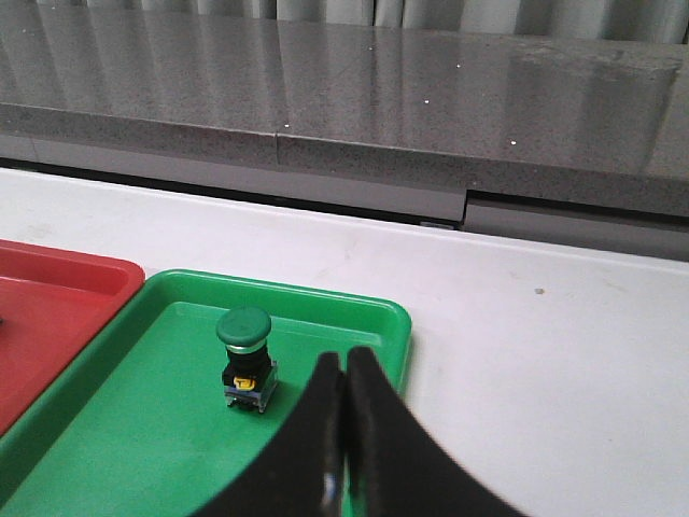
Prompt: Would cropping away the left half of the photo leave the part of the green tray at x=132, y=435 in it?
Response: no

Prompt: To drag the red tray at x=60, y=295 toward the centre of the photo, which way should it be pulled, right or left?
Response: right

